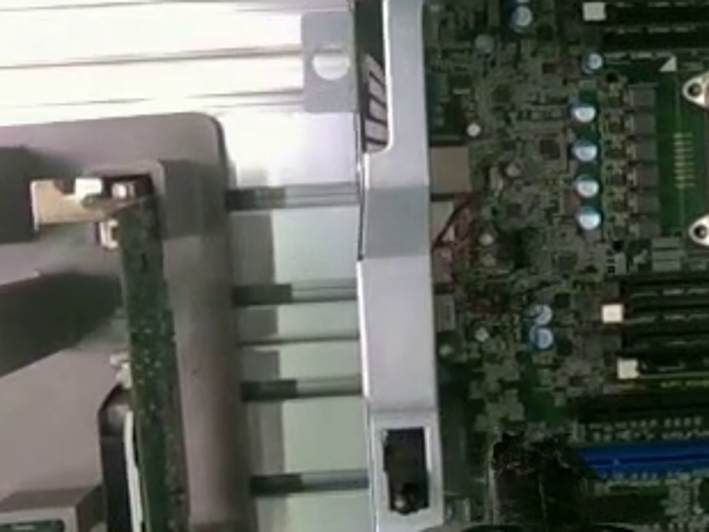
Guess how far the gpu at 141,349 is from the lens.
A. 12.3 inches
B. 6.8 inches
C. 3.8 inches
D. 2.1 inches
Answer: A. 12.3 inches
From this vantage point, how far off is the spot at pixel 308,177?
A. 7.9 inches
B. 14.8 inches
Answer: B. 14.8 inches
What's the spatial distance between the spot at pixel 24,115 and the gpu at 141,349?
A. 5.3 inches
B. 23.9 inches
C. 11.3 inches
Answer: A. 5.3 inches
